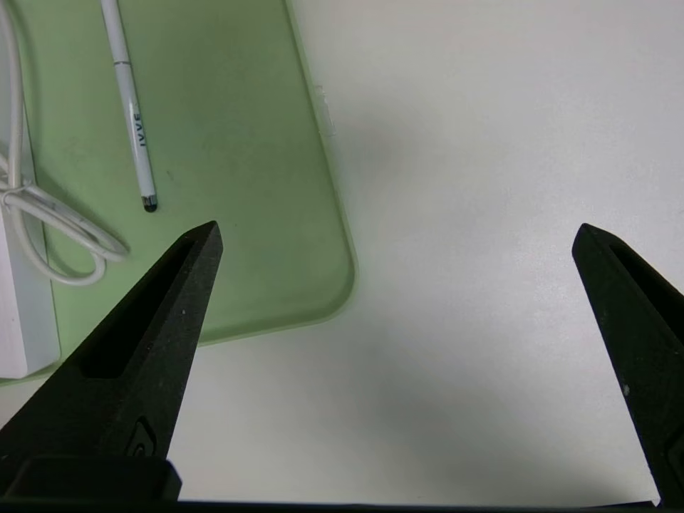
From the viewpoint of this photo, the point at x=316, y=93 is 0.28 m away.
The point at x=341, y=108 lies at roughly 0.28 m from the camera.
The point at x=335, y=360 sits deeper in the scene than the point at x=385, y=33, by 0.04 m.
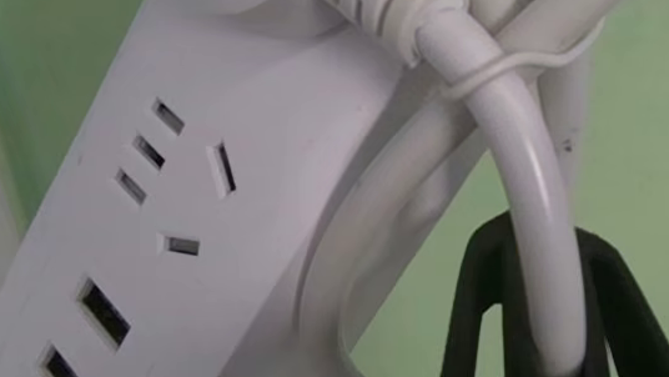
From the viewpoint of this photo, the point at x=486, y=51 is 0.12 m away.
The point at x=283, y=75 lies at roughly 0.16 m from the camera.
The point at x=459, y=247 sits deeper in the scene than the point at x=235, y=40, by 0.08 m.
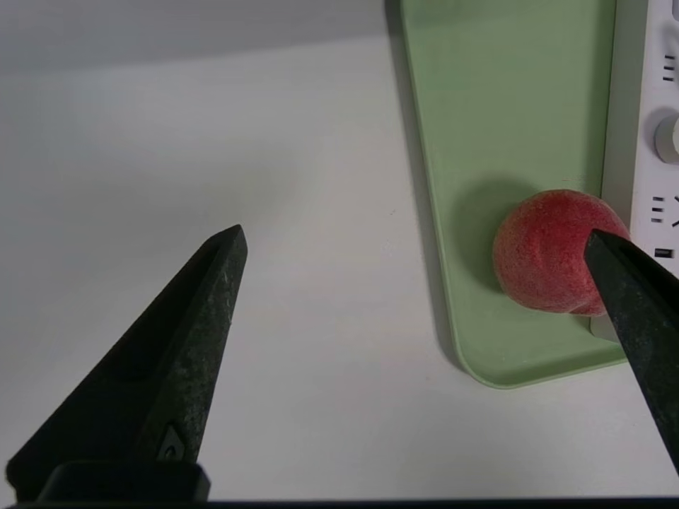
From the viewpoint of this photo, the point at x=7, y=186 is 0.26 m away.
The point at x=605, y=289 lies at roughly 0.11 m from the camera.
